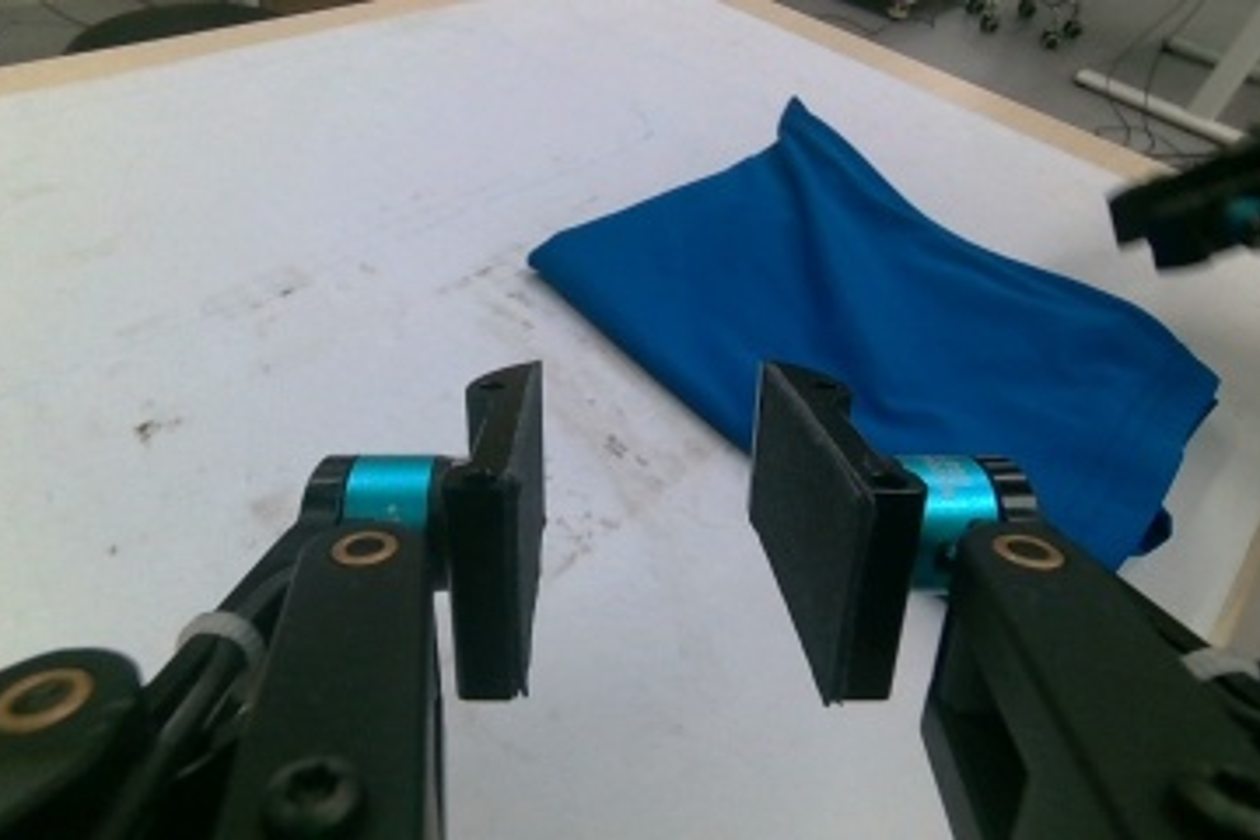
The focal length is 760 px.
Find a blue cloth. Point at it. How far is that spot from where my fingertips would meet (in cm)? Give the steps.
Where the fingertips would meet: pixel (649, 470), depth ≈ 11.4 cm
Blue cloth: pixel (782, 264), depth ≈ 32.5 cm
Forward = object depth − fingertip depth = 32.5 − 11.4 = 21.1 cm
Right of the fingertips ≈ 7.5 cm
Down from the fingertips ≈ -7.4 cm
Distance = √(forward² + right² + down²) = √(21.1² + 7.5² + (-7.4)²) = 23.6 cm
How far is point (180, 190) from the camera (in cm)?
32.3
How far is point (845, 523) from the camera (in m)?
0.08
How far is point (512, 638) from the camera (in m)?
0.09
